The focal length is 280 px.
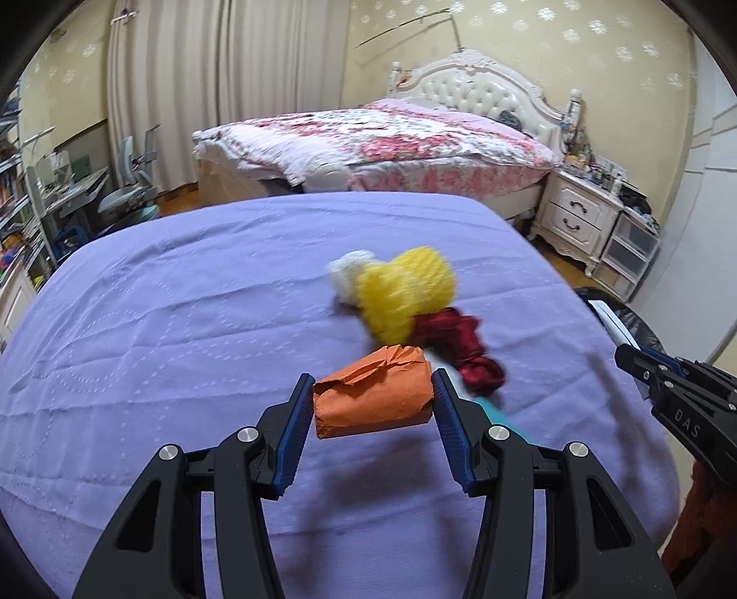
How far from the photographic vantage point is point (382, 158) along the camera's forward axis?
63.0 centimetres

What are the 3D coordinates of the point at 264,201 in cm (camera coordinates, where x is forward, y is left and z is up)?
(36.3, 15.4, 15.5)

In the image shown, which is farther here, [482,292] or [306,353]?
[482,292]

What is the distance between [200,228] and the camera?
301mm

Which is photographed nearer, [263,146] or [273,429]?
[273,429]

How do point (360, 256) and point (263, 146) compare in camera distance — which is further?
point (263, 146)

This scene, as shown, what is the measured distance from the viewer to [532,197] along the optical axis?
56.26 inches

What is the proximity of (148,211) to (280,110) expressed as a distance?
1.63 meters

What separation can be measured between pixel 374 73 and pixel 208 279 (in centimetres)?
339.8

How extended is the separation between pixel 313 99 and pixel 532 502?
333.1 cm

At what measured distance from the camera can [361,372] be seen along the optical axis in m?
0.11

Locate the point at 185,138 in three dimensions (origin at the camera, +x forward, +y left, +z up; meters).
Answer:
(1.788, 1.698, 1.557)

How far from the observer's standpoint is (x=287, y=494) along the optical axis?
116 mm

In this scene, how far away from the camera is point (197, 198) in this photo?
202.2cm

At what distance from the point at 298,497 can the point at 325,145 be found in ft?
2.26

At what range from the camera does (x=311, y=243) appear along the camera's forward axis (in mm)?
283

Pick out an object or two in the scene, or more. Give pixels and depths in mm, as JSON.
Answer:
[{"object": "orange paper wad", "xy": [373, 396], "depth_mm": 104}]

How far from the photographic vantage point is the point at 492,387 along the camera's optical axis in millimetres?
156
